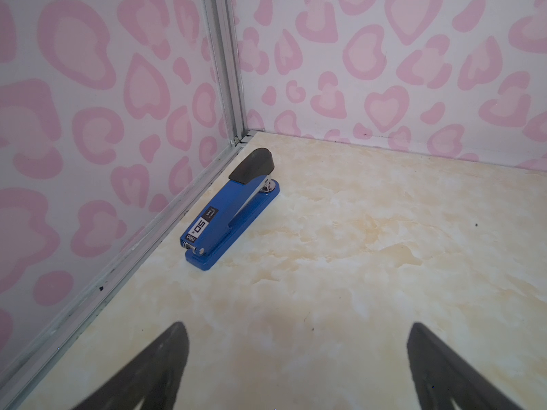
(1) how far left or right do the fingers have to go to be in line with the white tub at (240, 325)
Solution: Not in the image
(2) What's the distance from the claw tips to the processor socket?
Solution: Processor socket not found
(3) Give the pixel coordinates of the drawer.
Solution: Not visible
